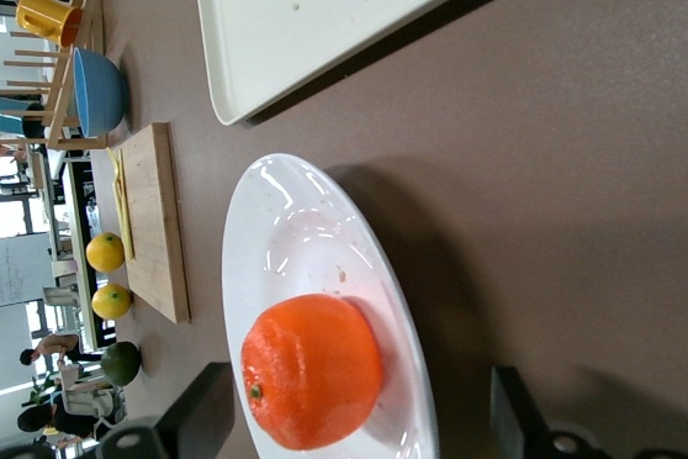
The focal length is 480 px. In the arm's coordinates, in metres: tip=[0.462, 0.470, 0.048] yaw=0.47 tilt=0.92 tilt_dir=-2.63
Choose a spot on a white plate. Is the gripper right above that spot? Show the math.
White plate: pixel (297, 235)
Where the gripper would land: (474, 337)
Gap right in the image ≈ -0.128 m
Gap up in the image ≈ 0.025 m
Image right, in the arm's axes = (cos(yaw), sin(yaw)) = (cos(0.47), sin(0.47)) = (0.892, 0.453)
Image up, in the arm's axes = (-sin(yaw), cos(yaw)) = (-0.453, 0.892)
Move = gap right * image right + gap up * image up = -0.128 * (0.892, 0.453) + 0.025 * (-0.453, 0.892) = (-0.126, -0.036) m
Goal = tip + move = (0.462, 0.470) + (-0.126, -0.036) = (0.336, 0.434) m
Length of the move = sqrt((-0.126)^2 + (-0.036)^2) = 0.131 m
Lined up (within 0.02 m)? 0.131 >= 0.02, so no
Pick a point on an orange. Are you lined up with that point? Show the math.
Orange: pixel (311, 360)
Where the gripper would land: (474, 337)
Gap right in the image ≈ -0.052 m
Gap up in the image ≈ -0.015 m
Image right, in the arm's axes = (cos(yaw), sin(yaw)) = (cos(0.47), sin(0.47)) = (0.892, 0.453)
Image up, in the arm's axes = (-sin(yaw), cos(yaw)) = (-0.453, 0.892)
Move = gap right * image right + gap up * image up = -0.052 * (0.892, 0.453) + (-0.015) * (-0.453, 0.892) = (-0.040, -0.037) m
Goal = tip + move = (0.462, 0.470) + (-0.040, -0.037) = (0.422, 0.433) m
Length of the move = sqrt((-0.040)^2 + (-0.037)^2) = 0.054 m
Lined up (within 0.02 m)? 0.054 >= 0.02, so no
